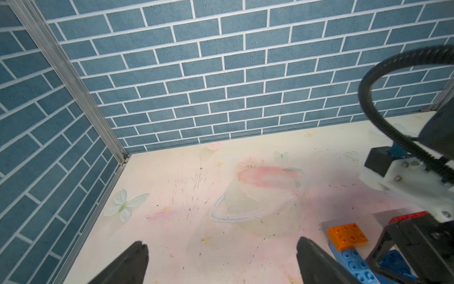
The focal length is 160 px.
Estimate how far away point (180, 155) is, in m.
0.546
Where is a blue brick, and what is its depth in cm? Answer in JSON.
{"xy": [328, 46], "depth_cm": 43.9}
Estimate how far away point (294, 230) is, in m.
0.327
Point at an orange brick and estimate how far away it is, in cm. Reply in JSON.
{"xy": [346, 236], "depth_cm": 26.4}
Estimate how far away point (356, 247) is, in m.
0.290
